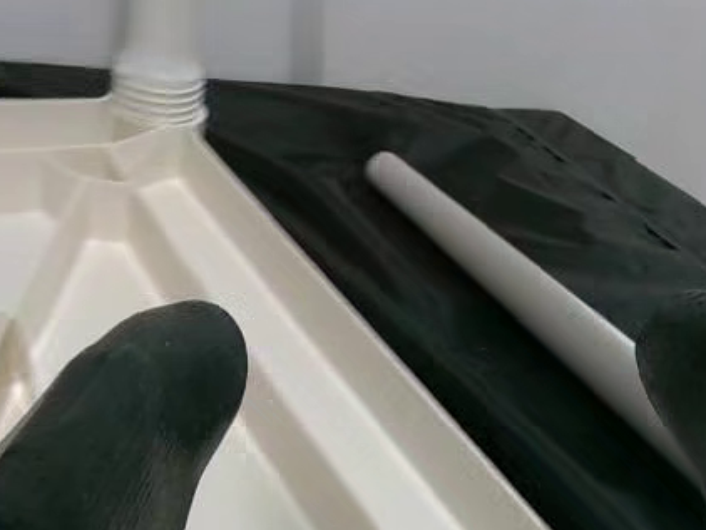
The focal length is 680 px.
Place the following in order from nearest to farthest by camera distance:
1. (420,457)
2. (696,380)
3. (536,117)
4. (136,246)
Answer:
(696,380), (420,457), (136,246), (536,117)

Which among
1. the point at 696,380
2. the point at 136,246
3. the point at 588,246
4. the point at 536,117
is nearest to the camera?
the point at 696,380

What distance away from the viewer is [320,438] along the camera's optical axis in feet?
0.833

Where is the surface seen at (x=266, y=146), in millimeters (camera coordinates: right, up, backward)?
(-63, 87, -503)

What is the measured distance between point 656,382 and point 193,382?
0.063m

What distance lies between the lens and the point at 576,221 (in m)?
0.540

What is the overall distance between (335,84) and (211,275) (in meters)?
0.292

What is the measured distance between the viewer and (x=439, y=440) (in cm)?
24.7

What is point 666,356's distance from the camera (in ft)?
0.295

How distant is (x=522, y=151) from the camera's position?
24.72 inches

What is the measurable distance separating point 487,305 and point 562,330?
6.5 cm

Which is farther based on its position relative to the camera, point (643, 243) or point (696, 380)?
point (643, 243)

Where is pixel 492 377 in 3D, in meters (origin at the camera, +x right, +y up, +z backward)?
(0.070, -0.056, -0.333)

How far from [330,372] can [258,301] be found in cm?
5.1

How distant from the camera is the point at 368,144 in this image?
22.13 inches

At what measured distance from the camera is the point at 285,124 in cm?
52.3

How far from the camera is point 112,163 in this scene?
1.166 ft

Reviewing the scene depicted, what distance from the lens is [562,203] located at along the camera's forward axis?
1.827 feet

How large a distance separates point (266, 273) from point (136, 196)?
0.088 meters

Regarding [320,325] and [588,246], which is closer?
[320,325]

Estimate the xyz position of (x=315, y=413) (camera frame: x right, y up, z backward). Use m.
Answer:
(-0.015, -0.059, -0.264)

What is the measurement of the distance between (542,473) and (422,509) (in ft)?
0.234

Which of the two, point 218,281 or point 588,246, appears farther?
point 588,246
